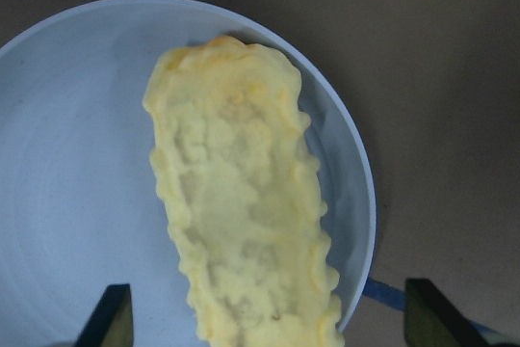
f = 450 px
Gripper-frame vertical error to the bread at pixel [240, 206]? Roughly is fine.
Up by 1in
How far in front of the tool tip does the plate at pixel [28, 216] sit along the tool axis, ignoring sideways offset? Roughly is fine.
Approx. 2in
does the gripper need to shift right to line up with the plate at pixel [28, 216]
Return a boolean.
False
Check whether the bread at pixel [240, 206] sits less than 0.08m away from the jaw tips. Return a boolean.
True
